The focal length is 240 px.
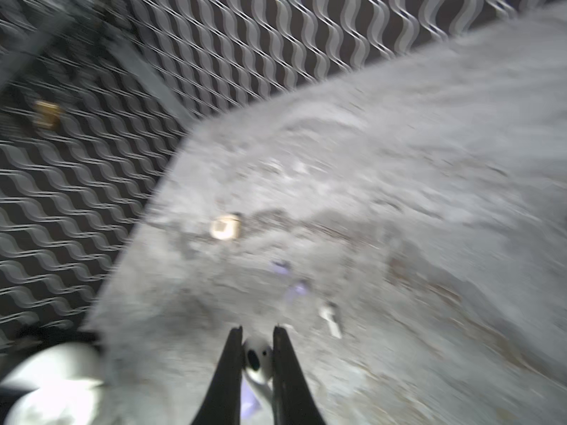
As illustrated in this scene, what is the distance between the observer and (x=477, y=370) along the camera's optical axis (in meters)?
0.219

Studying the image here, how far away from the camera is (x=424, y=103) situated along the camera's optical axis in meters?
0.372

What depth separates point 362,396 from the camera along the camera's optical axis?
24.2cm

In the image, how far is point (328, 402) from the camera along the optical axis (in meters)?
0.251

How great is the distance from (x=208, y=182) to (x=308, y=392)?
0.537 meters

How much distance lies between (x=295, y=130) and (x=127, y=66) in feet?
1.830

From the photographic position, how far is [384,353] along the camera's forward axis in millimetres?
251

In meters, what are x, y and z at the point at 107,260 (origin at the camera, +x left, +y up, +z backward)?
(0.493, -0.127, -0.614)

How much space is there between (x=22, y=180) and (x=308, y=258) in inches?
25.09

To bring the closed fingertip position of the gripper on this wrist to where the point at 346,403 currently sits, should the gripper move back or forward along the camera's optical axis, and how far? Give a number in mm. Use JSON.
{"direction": "forward", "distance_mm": 151}

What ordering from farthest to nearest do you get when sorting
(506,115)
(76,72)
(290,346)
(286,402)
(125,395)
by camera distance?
1. (76,72)
2. (125,395)
3. (506,115)
4. (290,346)
5. (286,402)

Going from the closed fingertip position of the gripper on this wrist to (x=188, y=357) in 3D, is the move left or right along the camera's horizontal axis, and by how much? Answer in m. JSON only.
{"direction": "left", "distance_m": 0.134}

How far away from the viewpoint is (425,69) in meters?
0.404

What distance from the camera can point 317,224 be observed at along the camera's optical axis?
358 millimetres

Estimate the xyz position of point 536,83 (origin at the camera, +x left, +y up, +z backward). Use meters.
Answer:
(-0.295, 0.143, -0.313)

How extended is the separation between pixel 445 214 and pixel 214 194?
410 mm

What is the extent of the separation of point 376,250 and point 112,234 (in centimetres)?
67.5

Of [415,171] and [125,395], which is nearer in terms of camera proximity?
[415,171]

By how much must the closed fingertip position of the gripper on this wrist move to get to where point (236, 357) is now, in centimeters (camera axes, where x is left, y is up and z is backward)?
(0.3, 0.5, 2.0)

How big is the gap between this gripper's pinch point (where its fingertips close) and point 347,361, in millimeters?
208

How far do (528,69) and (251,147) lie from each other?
43.3cm

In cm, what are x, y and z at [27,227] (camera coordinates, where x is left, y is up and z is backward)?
(57.8, -3.1, -47.1)

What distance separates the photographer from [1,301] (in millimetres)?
442

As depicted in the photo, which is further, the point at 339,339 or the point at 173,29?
the point at 173,29

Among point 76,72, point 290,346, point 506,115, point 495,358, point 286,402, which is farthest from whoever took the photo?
point 76,72

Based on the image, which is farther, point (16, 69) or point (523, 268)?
point (16, 69)

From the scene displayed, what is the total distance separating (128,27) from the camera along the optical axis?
1.896 ft
